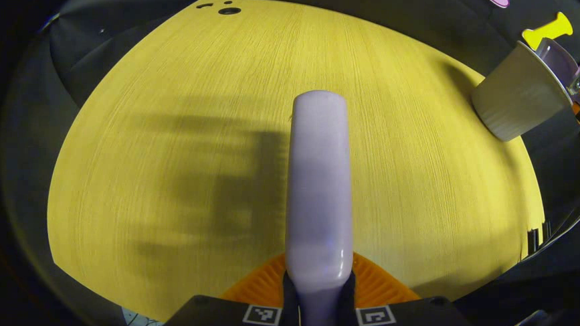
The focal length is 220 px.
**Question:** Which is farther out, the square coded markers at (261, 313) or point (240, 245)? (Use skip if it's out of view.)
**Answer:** Point (240, 245)

